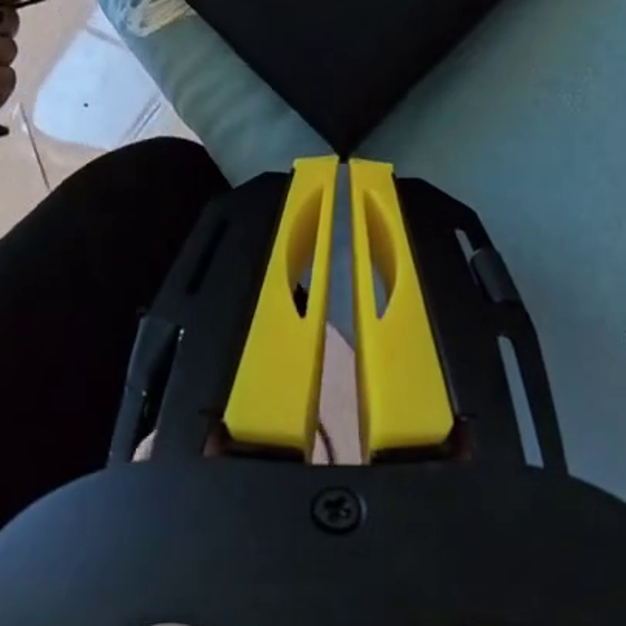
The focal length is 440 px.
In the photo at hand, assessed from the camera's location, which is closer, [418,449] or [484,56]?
[418,449]

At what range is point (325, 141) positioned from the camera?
0.803ft

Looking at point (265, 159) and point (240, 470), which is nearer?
point (240, 470)

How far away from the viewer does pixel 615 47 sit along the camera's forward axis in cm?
17.0

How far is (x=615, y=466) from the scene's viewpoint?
202 mm

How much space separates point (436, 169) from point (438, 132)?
2.2cm

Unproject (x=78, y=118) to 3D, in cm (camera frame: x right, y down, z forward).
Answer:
(-95.9, -70.8, 146.6)

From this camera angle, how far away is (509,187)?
0.683 ft

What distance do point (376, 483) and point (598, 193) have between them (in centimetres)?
20.7

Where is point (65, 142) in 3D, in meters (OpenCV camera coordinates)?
(-1.023, -0.619, 1.510)

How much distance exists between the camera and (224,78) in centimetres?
27.1

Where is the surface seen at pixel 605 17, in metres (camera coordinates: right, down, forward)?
(0.168, -0.154, 0.168)

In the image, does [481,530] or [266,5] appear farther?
[266,5]

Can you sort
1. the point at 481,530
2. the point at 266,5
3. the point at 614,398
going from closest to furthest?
the point at 481,530, the point at 614,398, the point at 266,5

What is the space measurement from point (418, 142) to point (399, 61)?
52 millimetres

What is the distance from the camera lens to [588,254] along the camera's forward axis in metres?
0.20

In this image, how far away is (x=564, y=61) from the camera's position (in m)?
0.18

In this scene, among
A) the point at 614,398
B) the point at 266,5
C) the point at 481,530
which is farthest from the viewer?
the point at 266,5

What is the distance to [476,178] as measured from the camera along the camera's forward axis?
0.704 ft

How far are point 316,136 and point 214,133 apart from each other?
3.16 inches

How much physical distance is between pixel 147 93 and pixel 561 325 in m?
1.48

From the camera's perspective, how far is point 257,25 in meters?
0.25

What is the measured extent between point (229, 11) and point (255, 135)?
0.332ft
